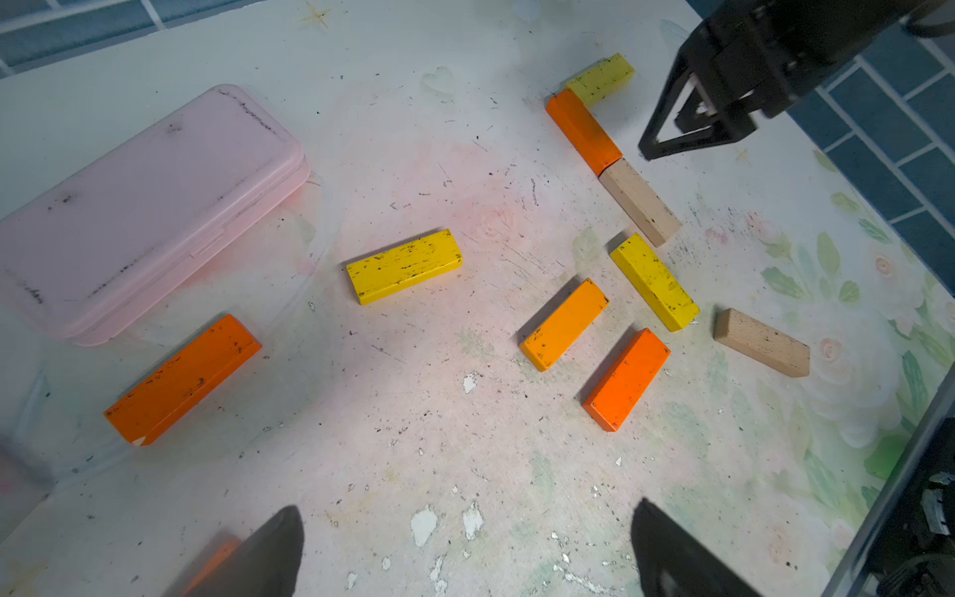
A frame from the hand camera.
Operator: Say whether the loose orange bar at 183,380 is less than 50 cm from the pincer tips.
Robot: Yes
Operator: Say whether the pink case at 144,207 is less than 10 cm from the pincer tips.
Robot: No
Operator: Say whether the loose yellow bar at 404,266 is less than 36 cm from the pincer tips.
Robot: Yes
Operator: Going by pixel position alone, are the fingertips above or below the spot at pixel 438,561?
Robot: Above
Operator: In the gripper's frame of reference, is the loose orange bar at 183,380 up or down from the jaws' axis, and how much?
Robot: 4.5 cm down
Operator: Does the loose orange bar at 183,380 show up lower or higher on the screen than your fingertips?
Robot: Higher
